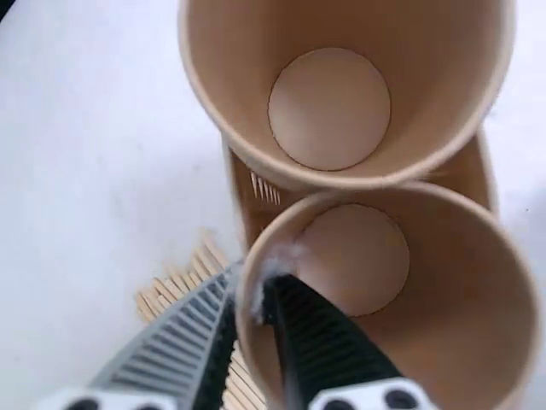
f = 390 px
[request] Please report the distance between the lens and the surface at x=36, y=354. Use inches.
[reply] Maybe 11.9 inches.
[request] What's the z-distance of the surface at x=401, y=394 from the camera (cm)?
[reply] Roughly 7.3 centimeters.
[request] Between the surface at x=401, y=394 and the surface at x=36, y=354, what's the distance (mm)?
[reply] My estimate is 317 millimeters.
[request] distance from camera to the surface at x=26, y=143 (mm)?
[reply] I'd estimate 289 millimeters.
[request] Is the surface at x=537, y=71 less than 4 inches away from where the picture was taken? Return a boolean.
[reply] false
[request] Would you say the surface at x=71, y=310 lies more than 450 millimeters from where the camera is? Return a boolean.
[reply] false
